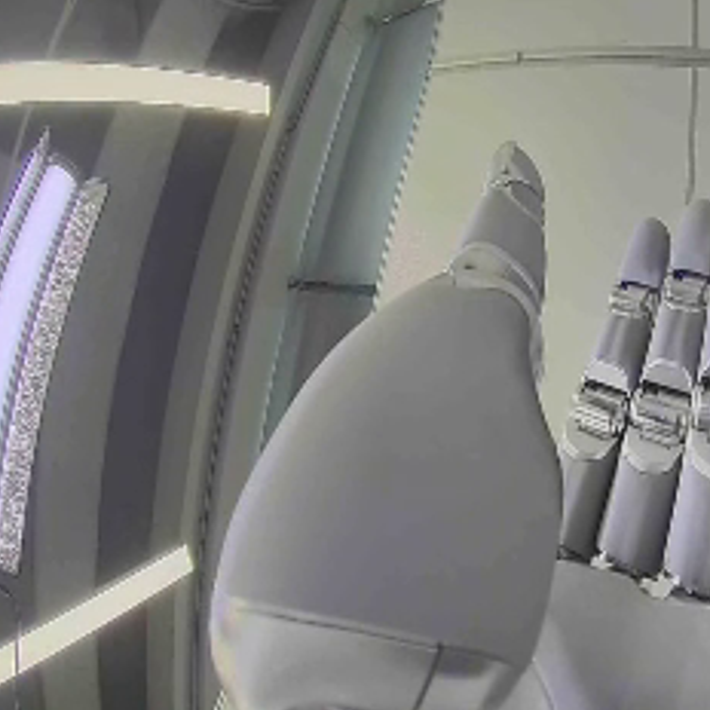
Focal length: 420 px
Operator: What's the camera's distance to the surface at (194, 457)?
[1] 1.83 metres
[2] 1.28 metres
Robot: 1
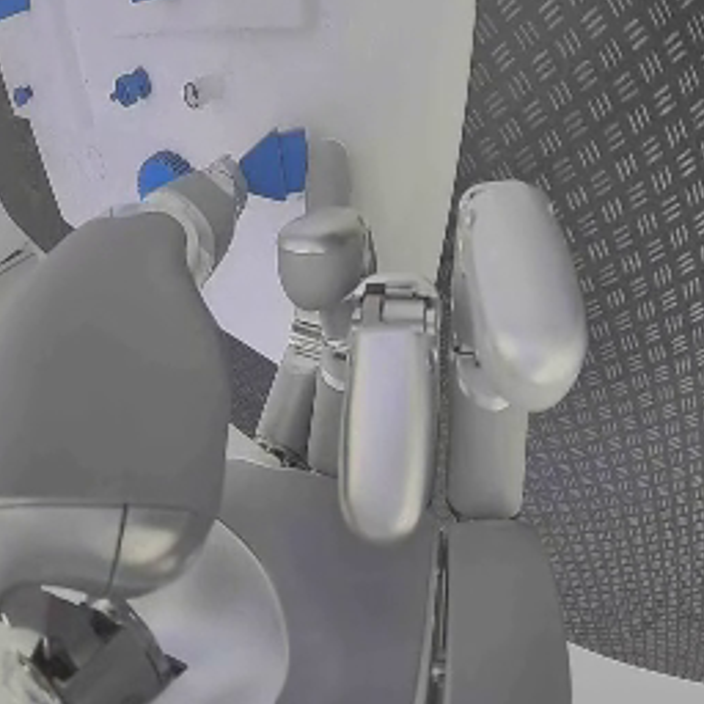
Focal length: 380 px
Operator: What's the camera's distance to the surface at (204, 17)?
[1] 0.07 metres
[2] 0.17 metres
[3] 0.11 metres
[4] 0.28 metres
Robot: 3
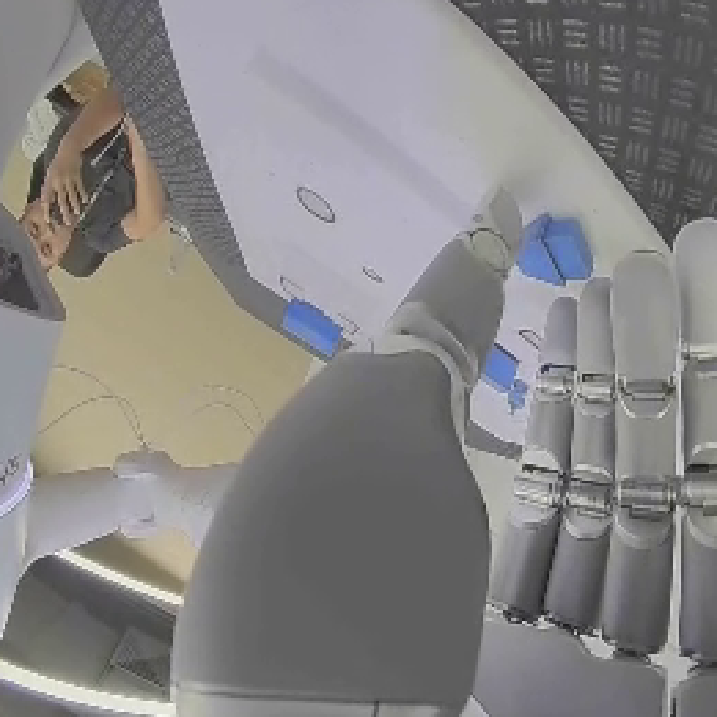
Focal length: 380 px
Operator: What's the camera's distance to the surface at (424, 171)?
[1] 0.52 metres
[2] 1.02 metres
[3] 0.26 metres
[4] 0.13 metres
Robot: 4
